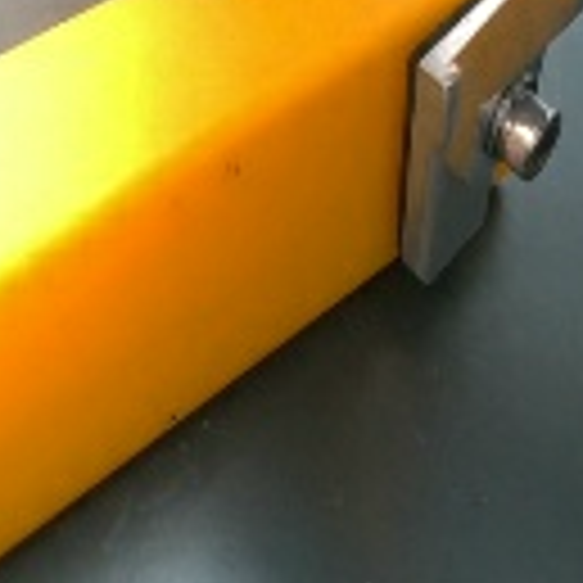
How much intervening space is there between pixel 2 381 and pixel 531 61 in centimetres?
10.5

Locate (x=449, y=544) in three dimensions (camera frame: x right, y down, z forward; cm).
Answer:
(2.8, 3.4, 12.5)

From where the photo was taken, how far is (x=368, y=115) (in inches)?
5.06

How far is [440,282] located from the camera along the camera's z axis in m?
0.149

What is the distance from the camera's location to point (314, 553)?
0.125 metres

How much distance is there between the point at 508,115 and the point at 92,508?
0.311 ft

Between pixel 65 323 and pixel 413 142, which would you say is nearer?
pixel 65 323

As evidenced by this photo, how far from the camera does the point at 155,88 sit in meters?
0.118

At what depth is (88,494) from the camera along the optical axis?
131mm

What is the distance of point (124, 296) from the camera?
0.386ft

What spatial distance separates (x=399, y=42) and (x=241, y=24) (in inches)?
1.10

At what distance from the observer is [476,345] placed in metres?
0.142

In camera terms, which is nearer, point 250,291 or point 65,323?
point 65,323

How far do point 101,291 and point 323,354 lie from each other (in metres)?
0.047

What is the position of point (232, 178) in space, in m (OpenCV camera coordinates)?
(-0.010, -0.014, 0.118)

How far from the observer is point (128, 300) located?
11.9 centimetres

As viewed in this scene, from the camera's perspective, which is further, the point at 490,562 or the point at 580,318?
the point at 580,318

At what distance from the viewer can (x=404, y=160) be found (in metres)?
0.141

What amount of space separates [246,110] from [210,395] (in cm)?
4.1

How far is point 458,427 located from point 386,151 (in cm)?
4.2

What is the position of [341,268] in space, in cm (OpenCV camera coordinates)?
(1.0, -0.4, 14.7)
